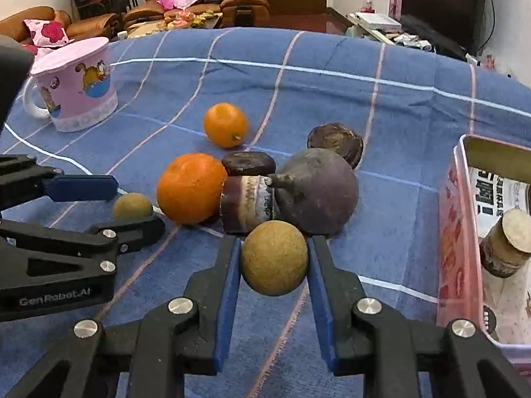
If a divider were set up midway between the small orange at x=225, y=121 and the dark purple fruit at x=337, y=137, which compartment would the small orange at x=225, y=121 end up in, from the camera's view: right or left? -> left
Sweeping a sheet leftward across the whole view, which ends up covered last: the dark purple fruit at x=337, y=137 or the small orange at x=225, y=121? -> the small orange
